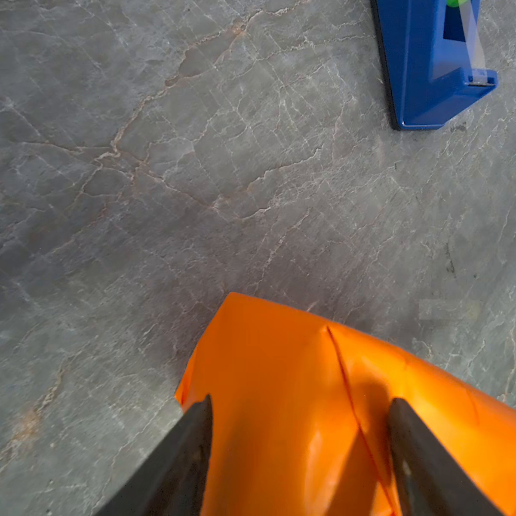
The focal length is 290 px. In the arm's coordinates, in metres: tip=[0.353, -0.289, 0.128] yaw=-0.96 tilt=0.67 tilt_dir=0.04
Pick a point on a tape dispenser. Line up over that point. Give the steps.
Tape dispenser: pixel (424, 81)
Where the gripper would land: (290, 422)
Error right in the image ≈ 0.153 m
Error up in the image ≈ 0.196 m
Image right, in the arm's axes = (cos(yaw), sin(yaw)) = (cos(-0.96), sin(-0.96)) = (0.574, -0.819)
Image up, in the arm's axes = (-sin(yaw), cos(yaw)) = (0.819, 0.574)
Move = error right * image right + error up * image up = 0.153 * (0.574, -0.819) + 0.196 * (0.819, 0.574) = (0.248, -0.013) m
New position = tip + move = (0.353, -0.289) + (0.248, -0.013) = (0.601, -0.302) m
Distance to move = sqrt(0.248^2 + (-0.013)^2) = 0.248 m
Lined up already (within 0.02 m)? 0.248 >= 0.02, so no
